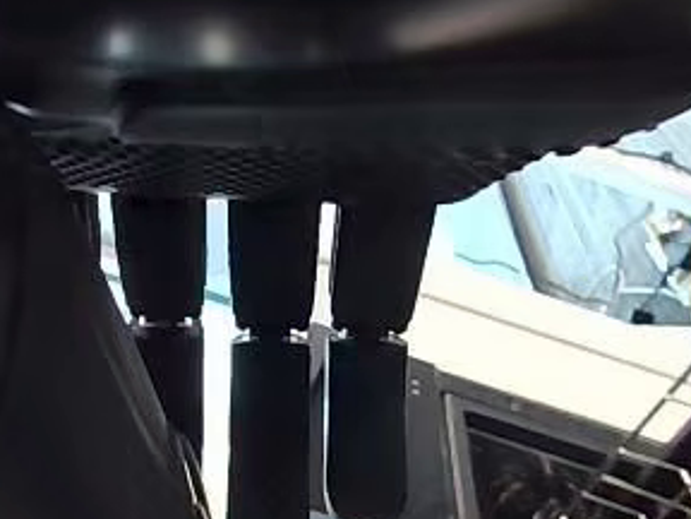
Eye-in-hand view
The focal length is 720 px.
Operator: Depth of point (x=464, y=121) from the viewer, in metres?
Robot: 0.064 metres
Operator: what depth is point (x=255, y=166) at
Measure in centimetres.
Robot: 8.5 centimetres
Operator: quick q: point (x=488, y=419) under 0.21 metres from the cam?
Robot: No
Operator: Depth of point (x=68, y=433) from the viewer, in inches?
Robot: 2.3 inches
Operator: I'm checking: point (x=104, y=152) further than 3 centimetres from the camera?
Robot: Yes
